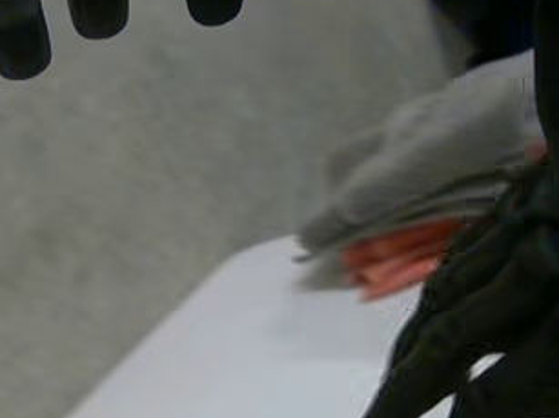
How much distance separates the camera from the spot at pixel (51, 304)?
Answer: Its depth is about 74.2 centimetres.
How far is the spot at pixel (213, 209) beyond the spot at pixel (421, 148) as seen from the camera?
Answer: Close to 41.4 centimetres.
Estimate, in the real 3D scene, the distance from the spot at pixel (106, 113) to the spot at pixel (421, 148).
Answer: Looks like 44.6 centimetres.
Quick one: depth of the spot at pixel (106, 404)?
Answer: I'd say 69.3 centimetres.
